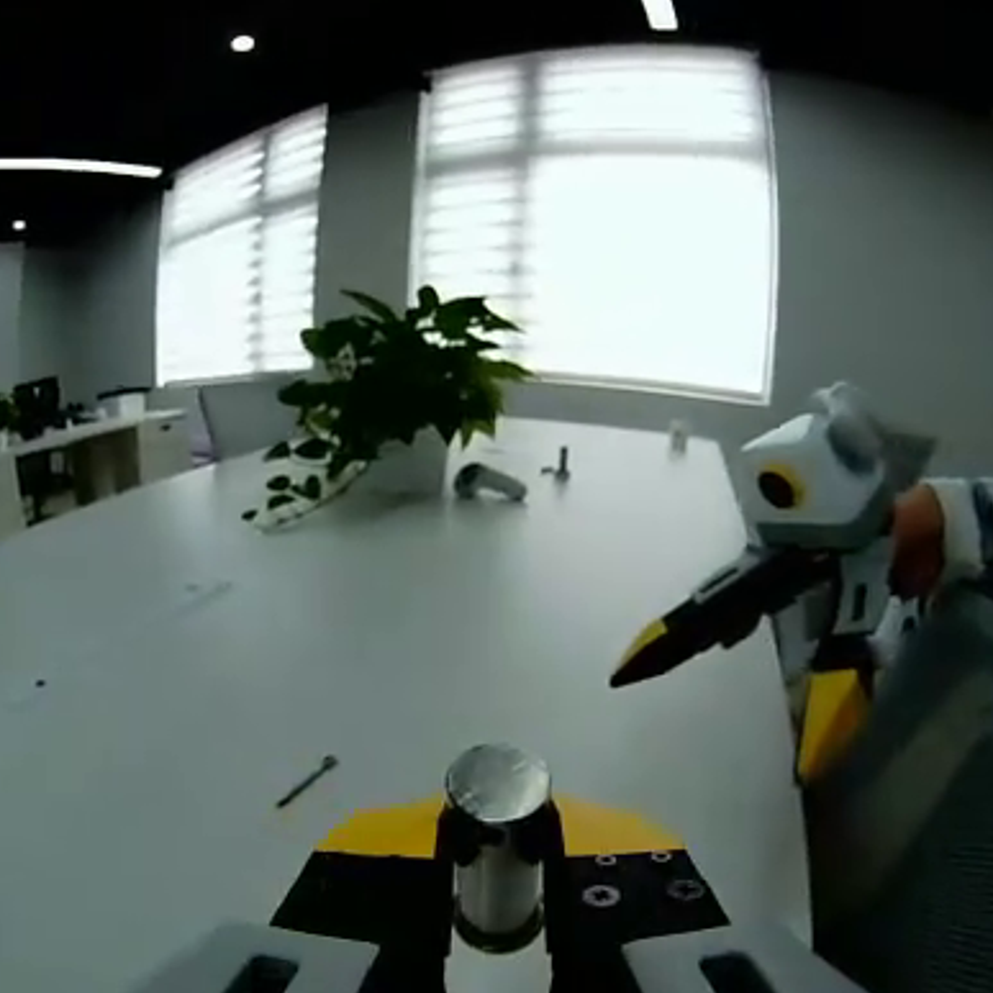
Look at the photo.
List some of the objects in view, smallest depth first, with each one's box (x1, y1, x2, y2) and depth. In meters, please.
gray cylindrical object: [446, 744, 552, 942]; 0.098 m
green potted plant: [244, 287, 531, 521]; 0.831 m
window blind: [413, 46, 775, 398]; 2.051 m
window blind: [157, 110, 326, 382]; 2.995 m

